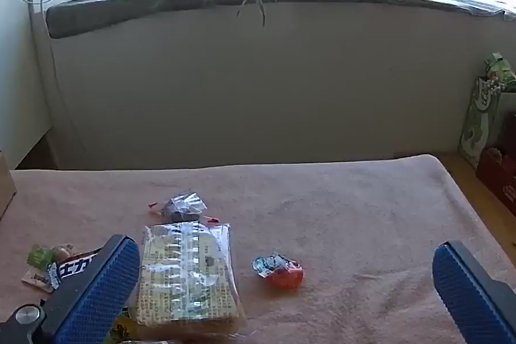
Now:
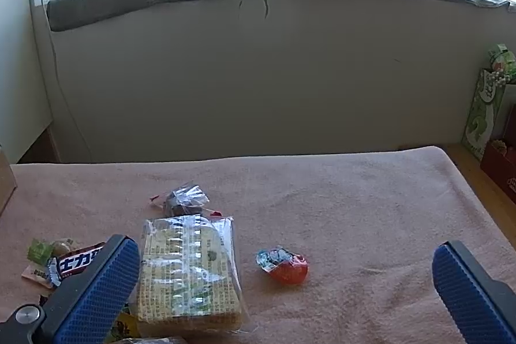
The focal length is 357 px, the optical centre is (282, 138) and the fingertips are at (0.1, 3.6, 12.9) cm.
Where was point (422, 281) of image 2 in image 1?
[416, 287]
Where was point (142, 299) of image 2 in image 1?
[142, 303]
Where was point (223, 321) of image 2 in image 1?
[220, 325]
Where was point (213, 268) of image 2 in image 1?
[211, 273]
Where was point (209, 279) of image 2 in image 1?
[207, 284]
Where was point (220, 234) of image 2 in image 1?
[217, 240]
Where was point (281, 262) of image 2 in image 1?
[277, 268]
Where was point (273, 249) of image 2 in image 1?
[269, 255]
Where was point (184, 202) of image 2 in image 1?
[182, 209]
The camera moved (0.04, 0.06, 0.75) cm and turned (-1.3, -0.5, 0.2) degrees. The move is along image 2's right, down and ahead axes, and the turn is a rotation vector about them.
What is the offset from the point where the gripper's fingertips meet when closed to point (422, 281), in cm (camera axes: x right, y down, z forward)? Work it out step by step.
Match in image 1: (416, 287)
Lens distortion: too large to triangulate
Depth ≈ 28.7 cm
Right of the camera ≈ 12.7 cm
Down from the camera ≈ 12.9 cm
From the fingertips = (right, down, depth) - fingertips = (12.7, 12.9, 28.7) - (0.1, 3.6, 12.9) = (12.6, 9.3, 15.8) cm
Is that point where the fingertips would close? no
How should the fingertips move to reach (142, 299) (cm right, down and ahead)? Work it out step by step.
Match in image 1: (142, 303)
Lens distortion: too large to triangulate
Depth ≈ 23.8 cm
Right of the camera ≈ -10.7 cm
Down from the camera ≈ 12.3 cm
From the fingertips = (right, down, depth) - fingertips = (-10.7, 12.3, 23.8) - (0.1, 3.6, 12.9) = (-10.8, 8.7, 10.9) cm
Is that point where the fingertips would close? no
